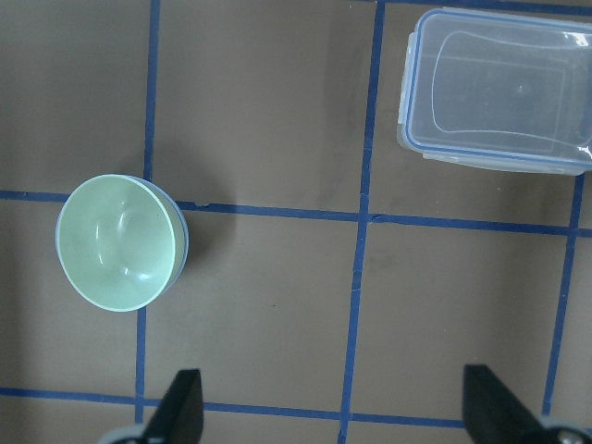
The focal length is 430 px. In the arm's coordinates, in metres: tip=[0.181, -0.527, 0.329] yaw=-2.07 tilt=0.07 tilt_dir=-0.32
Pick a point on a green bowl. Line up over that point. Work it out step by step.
Green bowl: pixel (117, 242)
Where the gripper would land: (313, 260)
Gap right in the image ≈ -0.221 m
Gap up in the image ≈ 0.027 m
Image right, in the arm's axes = (cos(yaw), sin(yaw)) = (cos(-2.07), sin(-2.07)) = (-0.479, -0.878)
Image up, in the arm's axes = (-sin(yaw), cos(yaw)) = (0.878, -0.479)
Move = gap right * image right + gap up * image up = -0.221 * (-0.479, -0.878) + 0.027 * (0.878, -0.479) = (0.130, 0.181) m
Target = tip + move = (0.181, -0.527) + (0.130, 0.181) = (0.311, -0.346) m
Length of the move = sqrt(0.130^2 + 0.181^2) = 0.223 m
Already lined up (within 0.02 m)? 0.223 >= 0.02, so no
